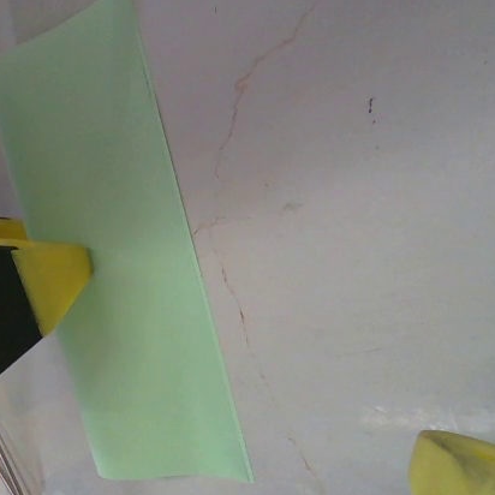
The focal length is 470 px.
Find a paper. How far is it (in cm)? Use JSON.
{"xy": [72, 94], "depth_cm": 20.5}
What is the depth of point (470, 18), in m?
0.097
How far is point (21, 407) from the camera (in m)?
0.370
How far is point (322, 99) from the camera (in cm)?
12.5
